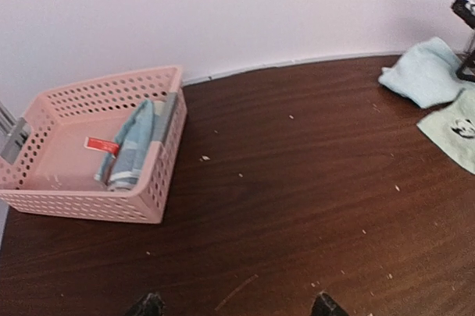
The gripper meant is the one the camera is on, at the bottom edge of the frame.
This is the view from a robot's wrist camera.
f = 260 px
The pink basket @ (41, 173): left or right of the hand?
Left.
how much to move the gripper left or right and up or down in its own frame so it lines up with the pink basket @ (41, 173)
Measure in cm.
Left 32 cm, down 6 cm.
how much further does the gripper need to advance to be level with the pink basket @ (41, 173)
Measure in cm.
27 cm.
